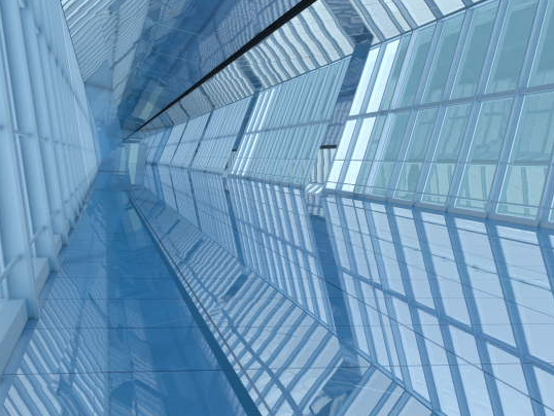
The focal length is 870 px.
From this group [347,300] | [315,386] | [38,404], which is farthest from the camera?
[347,300]

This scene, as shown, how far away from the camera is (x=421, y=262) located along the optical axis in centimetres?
851

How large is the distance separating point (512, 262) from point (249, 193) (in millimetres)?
16216

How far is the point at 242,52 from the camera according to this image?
24298mm

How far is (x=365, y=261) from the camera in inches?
333

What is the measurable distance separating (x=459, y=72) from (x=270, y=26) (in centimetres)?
2077

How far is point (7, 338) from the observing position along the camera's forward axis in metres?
4.22

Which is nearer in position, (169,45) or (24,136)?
(24,136)

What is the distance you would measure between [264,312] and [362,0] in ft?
38.0

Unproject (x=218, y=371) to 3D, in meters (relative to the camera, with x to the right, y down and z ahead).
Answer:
(-0.22, 0.61, 4.04)

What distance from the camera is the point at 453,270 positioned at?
26.0 ft

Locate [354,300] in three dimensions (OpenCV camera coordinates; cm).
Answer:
(50, 55, 608)

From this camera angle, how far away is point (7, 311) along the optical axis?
4.73m

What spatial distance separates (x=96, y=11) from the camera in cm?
2259

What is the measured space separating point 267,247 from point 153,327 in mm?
4510

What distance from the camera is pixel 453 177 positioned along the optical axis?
18.2 meters

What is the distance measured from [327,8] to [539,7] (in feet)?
13.4

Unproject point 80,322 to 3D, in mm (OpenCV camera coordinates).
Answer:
(-981, 522, 5055)

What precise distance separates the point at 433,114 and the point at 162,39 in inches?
675

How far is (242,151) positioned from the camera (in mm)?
43205

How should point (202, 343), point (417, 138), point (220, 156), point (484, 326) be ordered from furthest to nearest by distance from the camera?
point (220, 156) → point (417, 138) → point (484, 326) → point (202, 343)

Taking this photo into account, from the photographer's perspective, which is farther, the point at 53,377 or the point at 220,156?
the point at 220,156

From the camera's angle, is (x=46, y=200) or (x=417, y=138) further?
(x=417, y=138)
